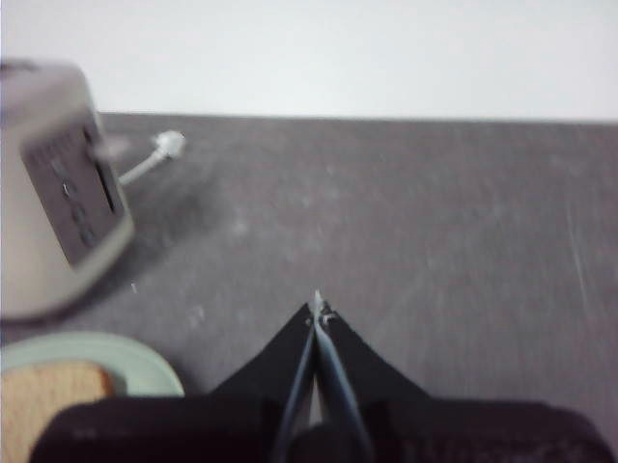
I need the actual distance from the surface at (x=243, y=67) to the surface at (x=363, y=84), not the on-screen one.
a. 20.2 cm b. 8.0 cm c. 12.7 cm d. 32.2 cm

a. 20.2 cm

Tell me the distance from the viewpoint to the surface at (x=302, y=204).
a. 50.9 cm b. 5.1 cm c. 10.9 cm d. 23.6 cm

a. 50.9 cm

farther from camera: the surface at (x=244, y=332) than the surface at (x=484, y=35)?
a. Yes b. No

b. No

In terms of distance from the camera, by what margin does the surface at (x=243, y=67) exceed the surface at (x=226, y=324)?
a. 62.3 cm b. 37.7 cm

b. 37.7 cm

